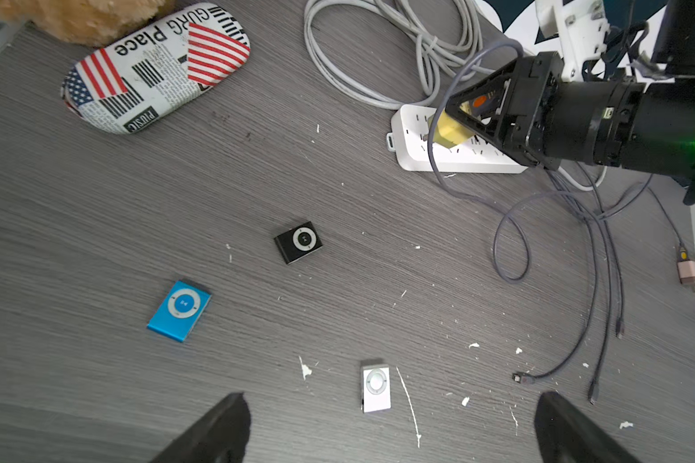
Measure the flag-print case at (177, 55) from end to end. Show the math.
Actual size ≈ 15.9 cm
Opposite edges: (77, 114), (237, 21)
Size in pixels = √((237 - 77)² + (114 - 21)²) = 185 px
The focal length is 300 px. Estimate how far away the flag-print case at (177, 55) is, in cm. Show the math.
Distance = focal length × actual size / size in pixels = 300 × 15.9 / 185 = 25.8 cm
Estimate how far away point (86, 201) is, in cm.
24.1
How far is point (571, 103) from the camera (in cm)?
22.7
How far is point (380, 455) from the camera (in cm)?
29.6
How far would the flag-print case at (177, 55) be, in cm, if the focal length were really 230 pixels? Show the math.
Distance = focal length × actual size / size in pixels = 230 × 15.9 / 185 = 19.8 cm
